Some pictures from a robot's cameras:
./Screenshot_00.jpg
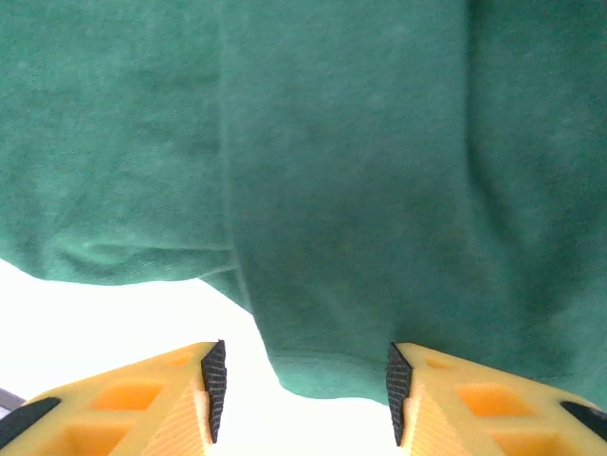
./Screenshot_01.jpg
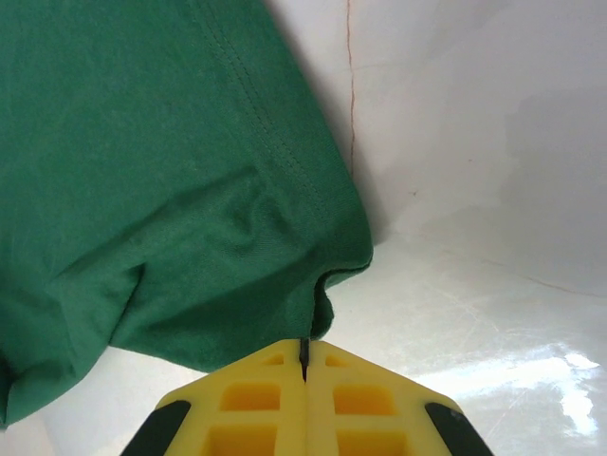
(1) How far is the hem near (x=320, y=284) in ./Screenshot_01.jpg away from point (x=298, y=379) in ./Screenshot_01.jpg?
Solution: 2.6 inches
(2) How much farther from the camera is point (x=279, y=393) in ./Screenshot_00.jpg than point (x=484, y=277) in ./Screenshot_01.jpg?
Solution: 1.1 inches
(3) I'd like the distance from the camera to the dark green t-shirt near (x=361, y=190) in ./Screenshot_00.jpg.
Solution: 3.3 inches
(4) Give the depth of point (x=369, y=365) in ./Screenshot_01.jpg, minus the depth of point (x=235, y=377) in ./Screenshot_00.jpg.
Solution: -2.4 inches
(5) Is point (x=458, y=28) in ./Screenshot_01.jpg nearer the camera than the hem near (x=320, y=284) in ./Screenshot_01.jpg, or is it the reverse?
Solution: Point (x=458, y=28) in ./Screenshot_01.jpg
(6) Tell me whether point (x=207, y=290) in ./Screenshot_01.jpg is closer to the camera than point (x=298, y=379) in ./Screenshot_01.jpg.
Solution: No
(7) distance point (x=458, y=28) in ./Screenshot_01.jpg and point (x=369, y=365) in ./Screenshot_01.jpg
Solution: 3.6 inches
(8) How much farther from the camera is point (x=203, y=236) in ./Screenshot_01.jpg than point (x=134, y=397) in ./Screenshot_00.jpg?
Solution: 3.8 inches
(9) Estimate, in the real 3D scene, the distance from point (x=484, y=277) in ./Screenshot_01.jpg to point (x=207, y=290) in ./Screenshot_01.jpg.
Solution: 4.7 inches
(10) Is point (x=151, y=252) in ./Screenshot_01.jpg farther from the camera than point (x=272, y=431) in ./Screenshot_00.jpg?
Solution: Yes
